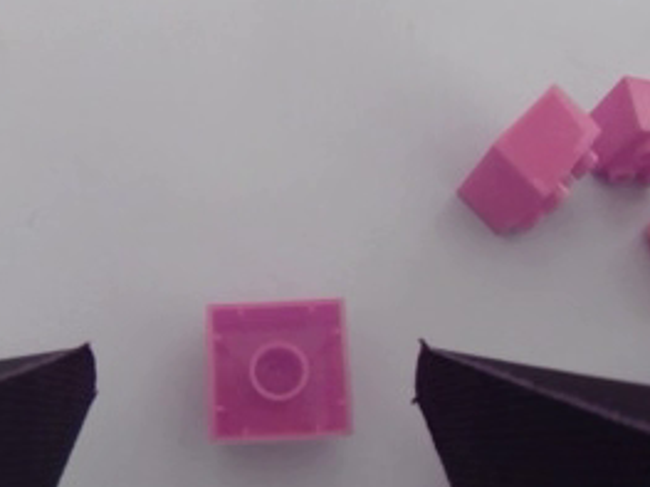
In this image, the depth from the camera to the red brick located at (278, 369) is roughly 125 millimeters.
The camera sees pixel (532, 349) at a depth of 152 millimeters.
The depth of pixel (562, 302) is 157 millimeters.
